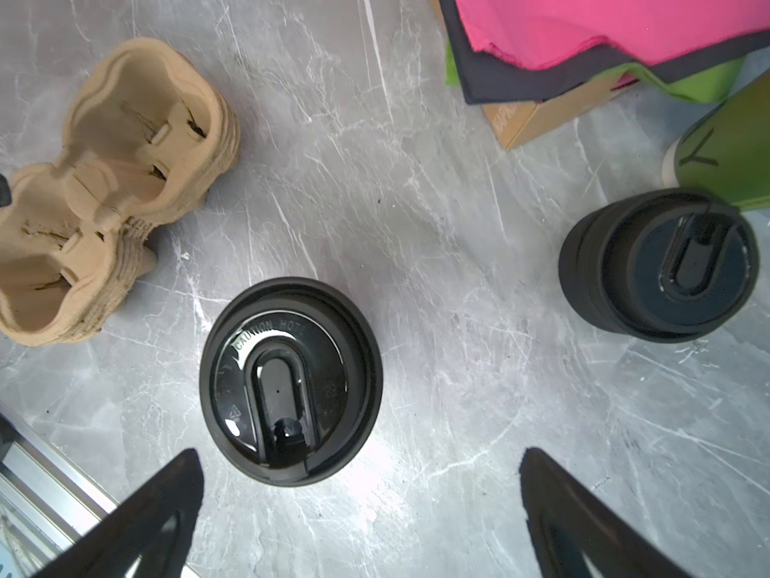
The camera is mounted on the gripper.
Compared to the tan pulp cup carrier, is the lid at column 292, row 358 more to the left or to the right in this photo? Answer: right
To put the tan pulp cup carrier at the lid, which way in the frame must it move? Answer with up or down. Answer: down
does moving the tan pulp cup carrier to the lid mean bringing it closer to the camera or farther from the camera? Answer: closer
